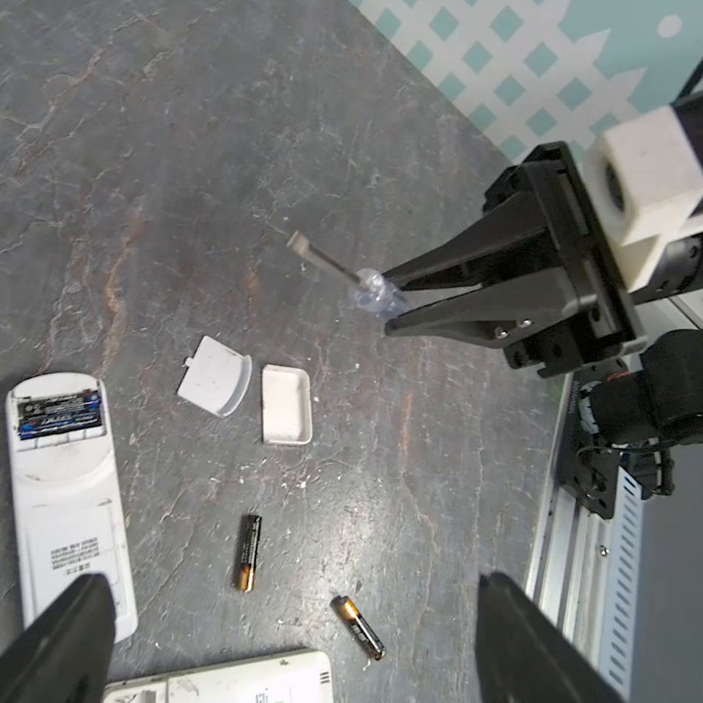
> Which direction and how far sideways to align the fingertips with the white remote at column 70, row 525 (centimetres)? Count right as positive.
-12.2
> Give the distance from the end effector fingertips to the battery at column 249, row 540. I need it in centimetres.
24.5
> Please estimate how far the white remote at column 70, row 525 lies ahead of the gripper tips along its pointing axis. I need it in centimetres.
14.0
